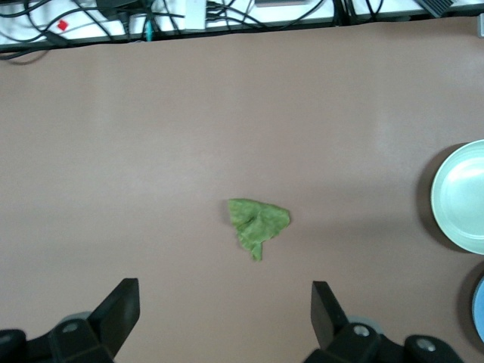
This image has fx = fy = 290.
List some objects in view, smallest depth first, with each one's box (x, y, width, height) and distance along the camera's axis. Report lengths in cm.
- light green plate: [431, 140, 53, 114]; 50.8 cm
- green cloth: [228, 199, 62, 62]; 52.3 cm

